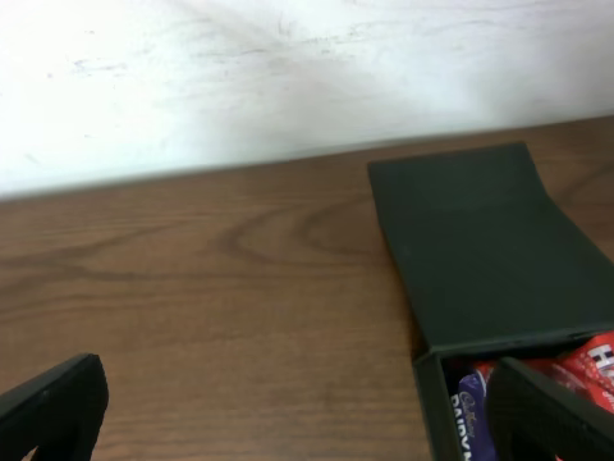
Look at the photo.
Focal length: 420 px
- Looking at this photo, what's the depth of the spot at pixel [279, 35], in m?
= 0.41
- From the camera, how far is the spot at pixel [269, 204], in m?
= 0.50
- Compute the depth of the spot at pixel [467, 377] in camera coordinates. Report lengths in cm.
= 35
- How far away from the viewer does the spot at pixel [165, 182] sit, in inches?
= 20
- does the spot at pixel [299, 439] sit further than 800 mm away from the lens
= nope
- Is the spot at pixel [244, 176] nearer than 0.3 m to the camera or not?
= nope
